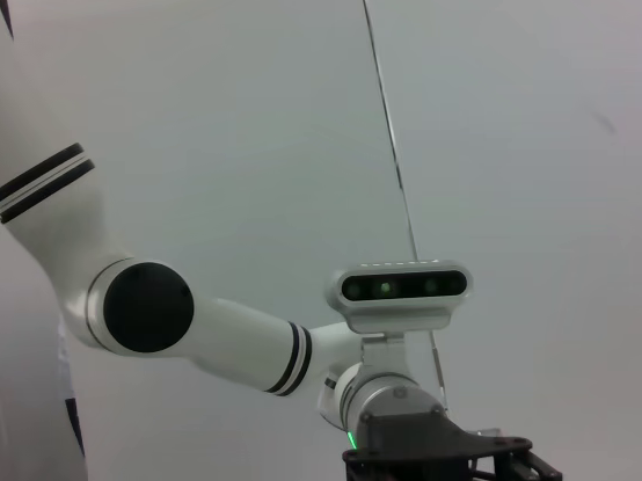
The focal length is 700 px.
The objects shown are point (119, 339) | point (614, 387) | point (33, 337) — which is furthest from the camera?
point (33, 337)

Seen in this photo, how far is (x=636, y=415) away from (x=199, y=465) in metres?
0.462

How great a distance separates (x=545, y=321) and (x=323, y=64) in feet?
1.186

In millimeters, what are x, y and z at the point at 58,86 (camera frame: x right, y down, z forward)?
(-283, -166, 763)

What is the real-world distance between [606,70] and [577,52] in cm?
3.6

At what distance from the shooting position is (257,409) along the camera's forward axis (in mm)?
750

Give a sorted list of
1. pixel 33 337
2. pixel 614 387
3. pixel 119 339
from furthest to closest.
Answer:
pixel 33 337 → pixel 614 387 → pixel 119 339

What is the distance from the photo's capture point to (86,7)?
2.507 ft

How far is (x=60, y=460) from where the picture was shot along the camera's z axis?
1344mm

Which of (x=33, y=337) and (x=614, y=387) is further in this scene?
(x=33, y=337)

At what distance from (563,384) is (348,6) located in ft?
1.516

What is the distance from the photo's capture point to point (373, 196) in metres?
0.752

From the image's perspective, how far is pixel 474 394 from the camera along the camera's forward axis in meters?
0.747

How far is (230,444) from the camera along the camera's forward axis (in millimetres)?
749

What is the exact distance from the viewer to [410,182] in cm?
75.3

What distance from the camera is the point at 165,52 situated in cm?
76.1

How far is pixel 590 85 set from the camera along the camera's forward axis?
0.752 meters

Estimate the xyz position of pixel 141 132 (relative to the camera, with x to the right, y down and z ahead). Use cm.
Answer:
(-19.3, -11.6, 75.9)

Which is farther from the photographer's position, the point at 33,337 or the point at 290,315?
the point at 33,337

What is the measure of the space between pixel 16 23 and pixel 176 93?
189 millimetres

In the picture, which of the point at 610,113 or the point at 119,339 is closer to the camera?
the point at 119,339

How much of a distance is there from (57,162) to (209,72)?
1.039 ft

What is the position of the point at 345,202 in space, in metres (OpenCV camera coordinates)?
(0.027, -0.041, 0.753)
